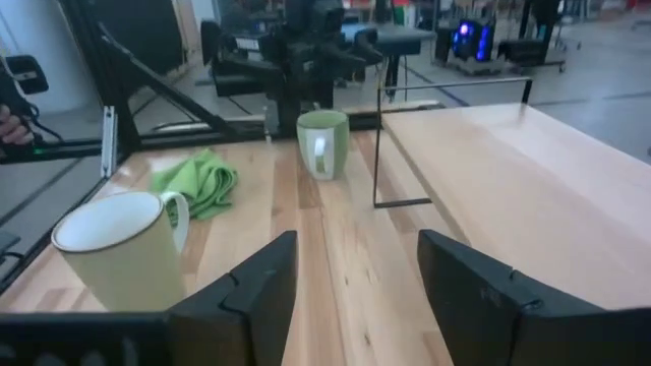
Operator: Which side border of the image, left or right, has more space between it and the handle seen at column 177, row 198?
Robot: Right
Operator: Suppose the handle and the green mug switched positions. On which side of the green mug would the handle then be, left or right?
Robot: Right
